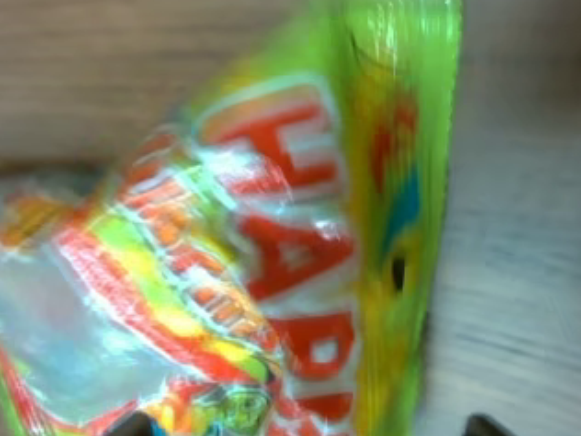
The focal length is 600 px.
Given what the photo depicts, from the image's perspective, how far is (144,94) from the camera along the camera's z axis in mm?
150

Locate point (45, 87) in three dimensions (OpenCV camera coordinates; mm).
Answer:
(-66, -35, 162)

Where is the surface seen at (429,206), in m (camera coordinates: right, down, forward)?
(0.031, -0.002, 0.130)

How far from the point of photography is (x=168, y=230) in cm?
12.2

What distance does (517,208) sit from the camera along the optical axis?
0.414 ft

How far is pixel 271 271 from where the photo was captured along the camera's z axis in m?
0.114

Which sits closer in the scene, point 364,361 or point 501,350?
point 364,361

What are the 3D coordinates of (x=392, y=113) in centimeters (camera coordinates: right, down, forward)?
(2.1, -2.1, 12.1)

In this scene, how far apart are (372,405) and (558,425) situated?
0.056 meters

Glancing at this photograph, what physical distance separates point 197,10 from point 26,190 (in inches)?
2.69

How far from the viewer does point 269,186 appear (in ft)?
0.363

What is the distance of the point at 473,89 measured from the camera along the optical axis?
0.118 m

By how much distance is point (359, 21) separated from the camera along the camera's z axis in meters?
0.118

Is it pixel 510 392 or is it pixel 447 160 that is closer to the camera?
pixel 447 160

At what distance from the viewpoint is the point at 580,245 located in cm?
12.4

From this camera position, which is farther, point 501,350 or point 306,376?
point 501,350

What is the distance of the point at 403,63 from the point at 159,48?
5.9cm

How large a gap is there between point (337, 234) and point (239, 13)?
5.4 centimetres

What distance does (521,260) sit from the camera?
0.131 meters

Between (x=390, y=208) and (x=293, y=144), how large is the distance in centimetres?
2.8
